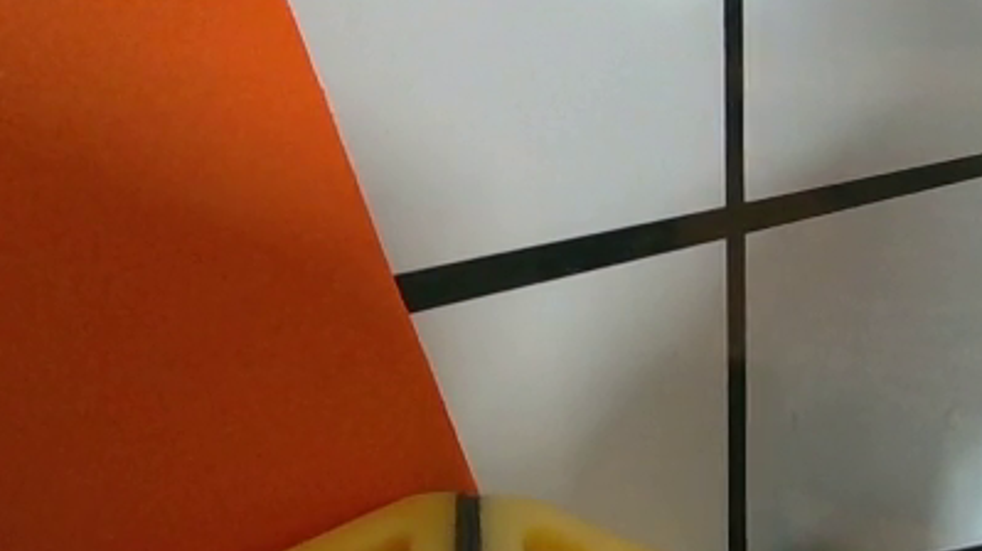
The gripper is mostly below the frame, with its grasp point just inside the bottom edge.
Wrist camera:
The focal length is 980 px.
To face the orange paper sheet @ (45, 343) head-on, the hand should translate 0.03 m left and 0.03 m up.
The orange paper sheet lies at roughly 0.07 m from the camera.
